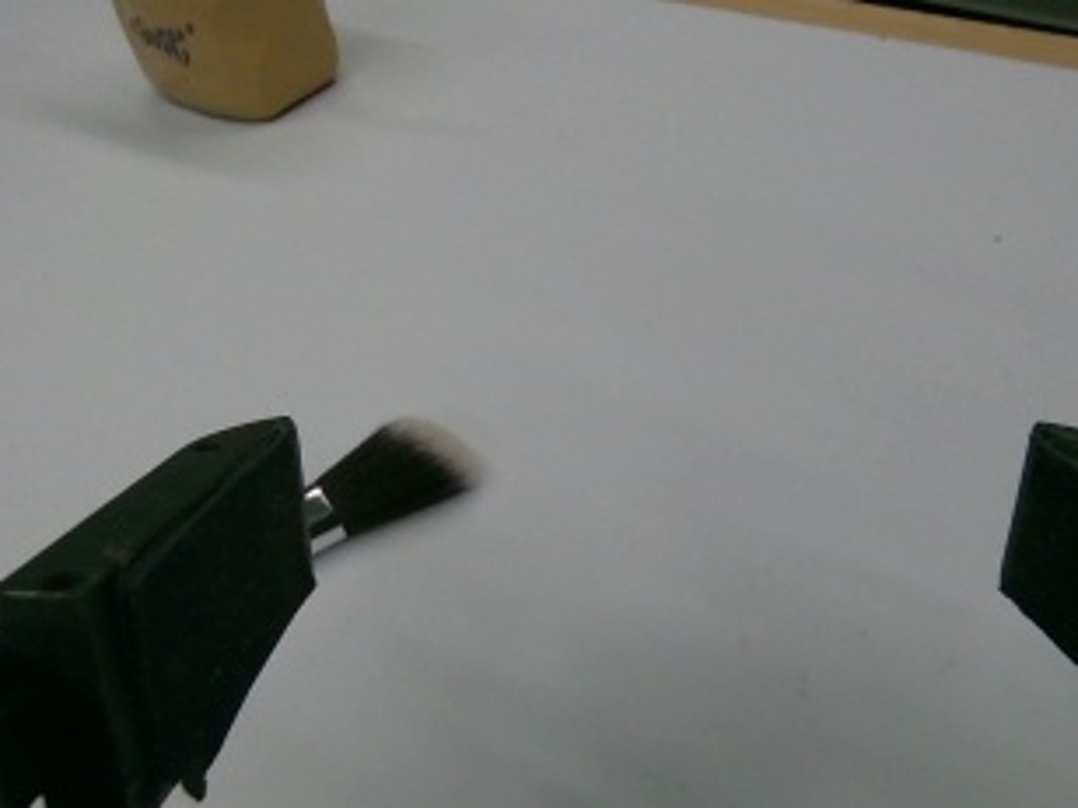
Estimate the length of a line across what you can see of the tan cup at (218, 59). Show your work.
Real span: about 7.8 cm
Edge pixels: (138, 59), (337, 59)
Span in the image = 337 - 138 = 199 px
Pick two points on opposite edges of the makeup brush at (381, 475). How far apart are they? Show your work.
Real span: about 2.0 cm
Edge pixels: (368, 443), (399, 517)
Span in the image = sqrt((399 - 368)^2 + (517 - 443)^2) = 80 px
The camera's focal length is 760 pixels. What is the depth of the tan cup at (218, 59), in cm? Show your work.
Depth = focal length * real span / span in the image = 760 * 7.8 / 199 = 29.8 cm
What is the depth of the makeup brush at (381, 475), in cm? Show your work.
Depth = focal length * real span / span in the image = 760 * 2.0 / 80 = 19.0 cm
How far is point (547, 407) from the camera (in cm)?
21.0
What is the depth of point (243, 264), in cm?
25.2
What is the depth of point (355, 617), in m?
0.169
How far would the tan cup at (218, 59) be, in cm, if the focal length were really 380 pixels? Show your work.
Depth = focal length * real span / span in the image = 380 * 7.8 / 199 = 14.9 cm
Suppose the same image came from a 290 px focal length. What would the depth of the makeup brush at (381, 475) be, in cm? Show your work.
Depth = focal length * real span / span in the image = 290 * 2.0 / 80 = 7.2 cm
